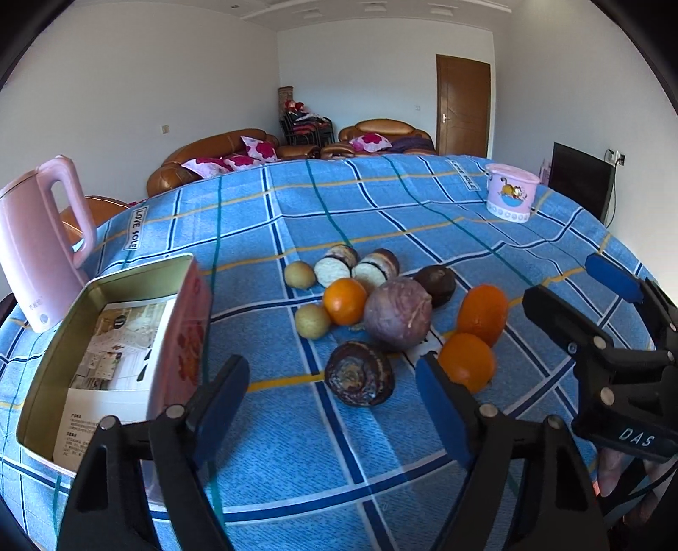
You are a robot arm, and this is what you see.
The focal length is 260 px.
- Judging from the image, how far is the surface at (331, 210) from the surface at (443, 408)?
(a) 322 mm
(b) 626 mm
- a
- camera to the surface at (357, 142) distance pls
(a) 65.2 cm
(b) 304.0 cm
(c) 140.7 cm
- b
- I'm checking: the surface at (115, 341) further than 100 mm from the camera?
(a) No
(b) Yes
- b
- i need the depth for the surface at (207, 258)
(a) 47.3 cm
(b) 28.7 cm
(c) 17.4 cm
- b
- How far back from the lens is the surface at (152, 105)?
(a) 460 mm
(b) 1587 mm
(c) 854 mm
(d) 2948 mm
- b
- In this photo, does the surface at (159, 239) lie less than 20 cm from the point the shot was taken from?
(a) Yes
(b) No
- b
